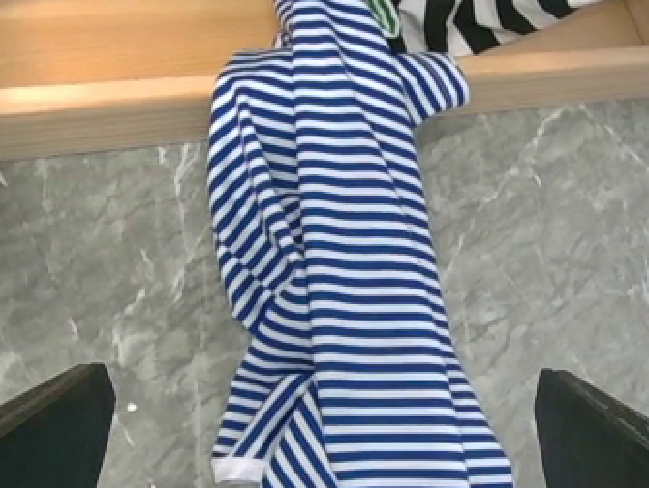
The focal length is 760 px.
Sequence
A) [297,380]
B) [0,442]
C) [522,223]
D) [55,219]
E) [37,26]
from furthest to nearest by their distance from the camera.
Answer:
[522,223], [37,26], [55,219], [297,380], [0,442]

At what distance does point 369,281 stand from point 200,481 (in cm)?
14.4

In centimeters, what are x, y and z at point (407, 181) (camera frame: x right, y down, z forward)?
(5.2, -3.8, 47.2)

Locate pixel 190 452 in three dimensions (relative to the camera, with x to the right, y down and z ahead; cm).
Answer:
(-7.4, 11.5, 41.5)

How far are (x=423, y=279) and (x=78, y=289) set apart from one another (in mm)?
196

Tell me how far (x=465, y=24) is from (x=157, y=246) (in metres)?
0.264

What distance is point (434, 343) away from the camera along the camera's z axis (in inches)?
16.71

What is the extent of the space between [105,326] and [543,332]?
0.284 metres

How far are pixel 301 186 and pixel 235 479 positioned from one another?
164 mm

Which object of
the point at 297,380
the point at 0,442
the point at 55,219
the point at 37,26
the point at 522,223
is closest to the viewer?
the point at 0,442

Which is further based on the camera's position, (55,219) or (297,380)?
(55,219)

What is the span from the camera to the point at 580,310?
0.525 metres

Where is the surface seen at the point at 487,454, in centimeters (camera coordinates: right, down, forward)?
(9.5, 12.2, 43.1)

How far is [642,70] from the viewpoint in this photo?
0.578m

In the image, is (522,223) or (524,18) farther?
(522,223)

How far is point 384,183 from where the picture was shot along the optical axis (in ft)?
1.450

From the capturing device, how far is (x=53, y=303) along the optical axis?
1.397ft

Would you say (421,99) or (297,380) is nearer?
(297,380)

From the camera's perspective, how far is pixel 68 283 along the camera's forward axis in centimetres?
43.3

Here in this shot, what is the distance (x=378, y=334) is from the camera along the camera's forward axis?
41.8cm

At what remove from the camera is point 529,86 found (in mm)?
548

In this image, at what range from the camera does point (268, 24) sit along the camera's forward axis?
537 mm

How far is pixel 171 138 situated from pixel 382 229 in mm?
145
